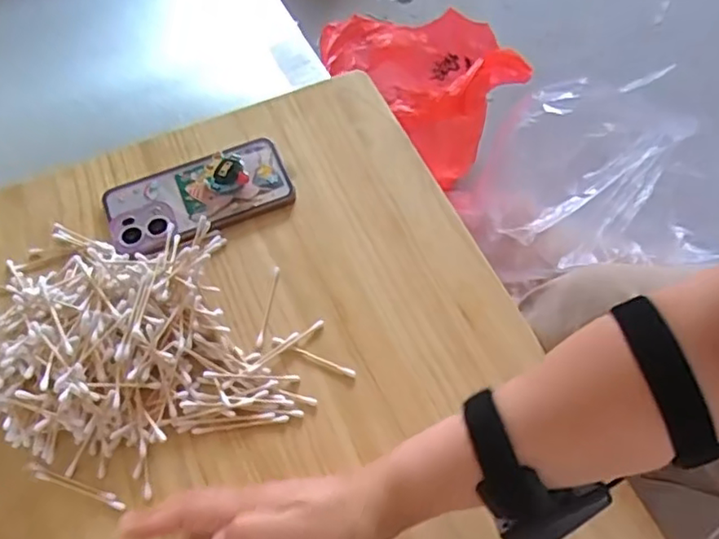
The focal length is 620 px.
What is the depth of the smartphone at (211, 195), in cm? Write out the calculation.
Opposite edges: (109, 228), (285, 168)
True size across the view ≈ 16.7 cm
Size in pixels = √((285 − 109)² + (228 − 168)²) = 186 px
Distance = focal length × true size ÷ size in pixels = 620 × 16.7 ÷ 186 = 55.7 cm
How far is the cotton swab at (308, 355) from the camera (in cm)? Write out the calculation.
Opposite edges: (271, 339), (355, 376)
True size across the view ≈ 7.2 cm
Size in pixels = √((355 − 271)² + (376 − 339)²) = 92 px
Distance = focal length × true size ÷ size in pixels = 620 × 7.2 ÷ 92 = 48.5 cm
